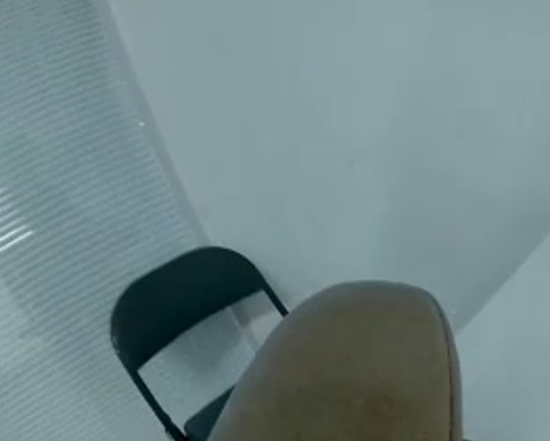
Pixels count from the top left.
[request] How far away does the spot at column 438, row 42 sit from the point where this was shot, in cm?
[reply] 38.7 centimetres
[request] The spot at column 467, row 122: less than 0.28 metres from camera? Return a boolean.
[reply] False
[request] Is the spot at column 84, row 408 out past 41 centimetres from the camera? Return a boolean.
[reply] True
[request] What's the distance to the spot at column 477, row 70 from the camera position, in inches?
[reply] 14.1 inches
